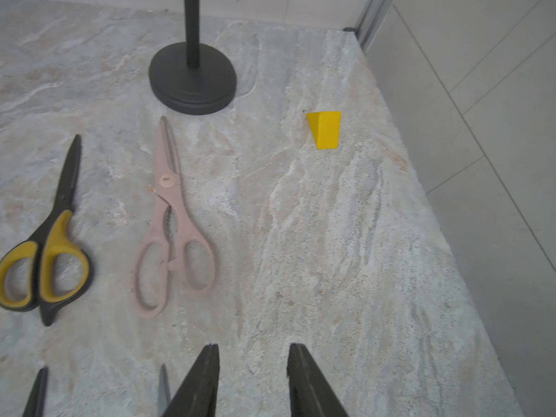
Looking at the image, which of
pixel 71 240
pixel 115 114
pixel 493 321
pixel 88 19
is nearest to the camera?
pixel 71 240

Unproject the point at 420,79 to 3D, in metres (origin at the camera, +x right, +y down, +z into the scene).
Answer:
(0.225, -0.191, 0.406)

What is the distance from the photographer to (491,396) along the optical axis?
23.9 centimetres

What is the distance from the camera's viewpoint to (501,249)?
298 millimetres

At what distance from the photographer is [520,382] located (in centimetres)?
27.0

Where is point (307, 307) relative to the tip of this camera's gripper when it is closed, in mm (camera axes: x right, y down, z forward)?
(36, 36, 135)

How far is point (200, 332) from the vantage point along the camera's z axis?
19.5cm

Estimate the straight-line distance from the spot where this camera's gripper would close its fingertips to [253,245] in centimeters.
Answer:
15.0

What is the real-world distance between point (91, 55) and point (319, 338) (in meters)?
0.430

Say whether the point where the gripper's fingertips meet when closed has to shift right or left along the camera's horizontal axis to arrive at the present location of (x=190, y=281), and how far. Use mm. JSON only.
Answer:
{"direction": "left", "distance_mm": 73}

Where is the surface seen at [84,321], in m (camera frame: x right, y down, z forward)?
(-0.160, 0.088, 0.176)

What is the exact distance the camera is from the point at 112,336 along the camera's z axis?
0.580 feet

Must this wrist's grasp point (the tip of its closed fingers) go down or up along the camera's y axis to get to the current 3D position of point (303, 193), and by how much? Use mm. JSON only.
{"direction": "up", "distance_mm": 69}

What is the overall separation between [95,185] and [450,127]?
1.510ft

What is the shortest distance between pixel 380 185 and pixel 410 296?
0.423 feet

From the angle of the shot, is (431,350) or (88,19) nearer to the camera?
(431,350)

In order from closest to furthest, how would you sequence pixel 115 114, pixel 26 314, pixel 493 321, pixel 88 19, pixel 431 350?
1. pixel 26 314
2. pixel 431 350
3. pixel 115 114
4. pixel 493 321
5. pixel 88 19

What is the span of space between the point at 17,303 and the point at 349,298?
0.288 metres

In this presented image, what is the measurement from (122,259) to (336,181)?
25.1 centimetres

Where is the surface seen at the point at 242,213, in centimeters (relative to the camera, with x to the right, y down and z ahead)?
(-4.0, 0.6, 25.2)

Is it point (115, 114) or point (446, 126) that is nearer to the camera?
point (115, 114)

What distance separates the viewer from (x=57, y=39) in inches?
11.75

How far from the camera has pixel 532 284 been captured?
0.903ft

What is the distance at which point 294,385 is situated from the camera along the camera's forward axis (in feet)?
0.271

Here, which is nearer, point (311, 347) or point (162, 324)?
point (162, 324)

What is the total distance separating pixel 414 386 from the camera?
8.79 inches

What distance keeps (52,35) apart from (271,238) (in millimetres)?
397
